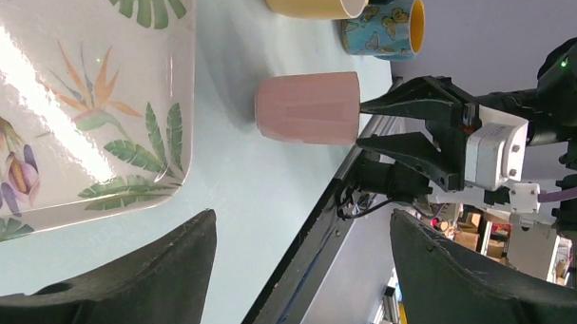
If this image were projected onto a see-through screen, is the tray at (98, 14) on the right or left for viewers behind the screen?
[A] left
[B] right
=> [B]
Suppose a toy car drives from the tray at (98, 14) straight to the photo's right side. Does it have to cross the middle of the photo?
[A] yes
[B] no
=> [A]
